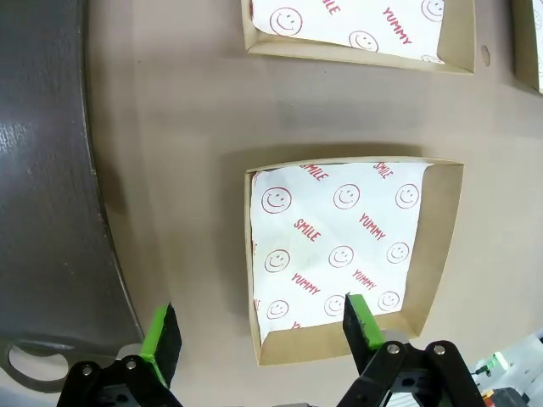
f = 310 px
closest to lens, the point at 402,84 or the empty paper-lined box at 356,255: the point at 402,84
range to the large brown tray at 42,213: 16.8 centimetres
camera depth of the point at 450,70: 14.1 centimetres
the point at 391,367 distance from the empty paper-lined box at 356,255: 12.7 centimetres
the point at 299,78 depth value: 16.4 centimetres
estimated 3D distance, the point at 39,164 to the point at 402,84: 23.6 centimetres
